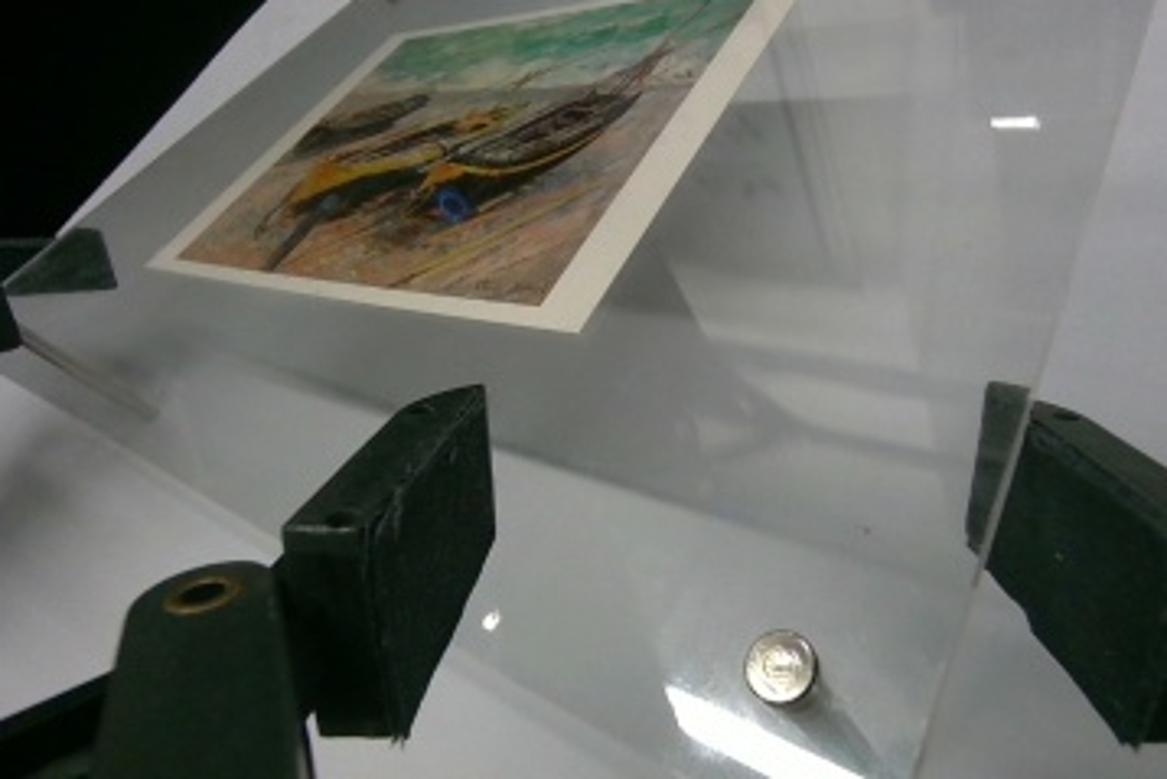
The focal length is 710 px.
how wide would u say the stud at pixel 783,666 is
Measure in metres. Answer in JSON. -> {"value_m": 0.014}
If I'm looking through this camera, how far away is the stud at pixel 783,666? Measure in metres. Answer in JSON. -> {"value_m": 0.132}
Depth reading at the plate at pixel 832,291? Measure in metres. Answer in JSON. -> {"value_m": 0.172}
